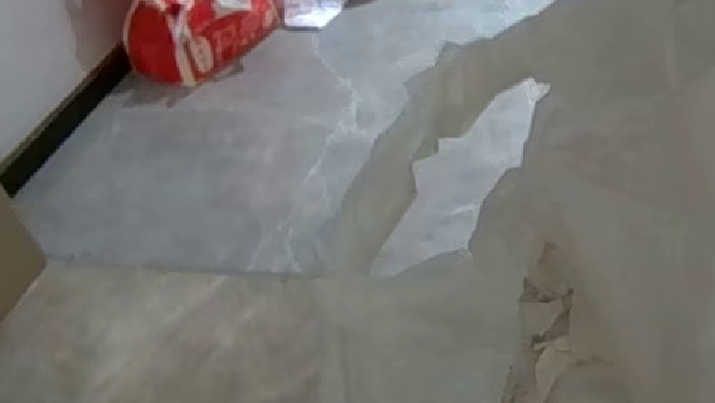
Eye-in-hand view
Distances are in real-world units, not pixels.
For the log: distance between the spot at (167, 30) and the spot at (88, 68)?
~0.15 metres.
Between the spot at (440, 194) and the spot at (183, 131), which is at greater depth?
The spot at (183, 131).
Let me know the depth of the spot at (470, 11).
~1.65 metres.
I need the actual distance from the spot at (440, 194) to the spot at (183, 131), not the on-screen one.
~0.47 metres.
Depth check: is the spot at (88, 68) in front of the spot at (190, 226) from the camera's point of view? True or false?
False.
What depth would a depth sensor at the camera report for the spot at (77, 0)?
~1.61 metres.
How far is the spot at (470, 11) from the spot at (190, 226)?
~0.67 metres.
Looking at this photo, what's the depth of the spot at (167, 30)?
~1.59 metres.
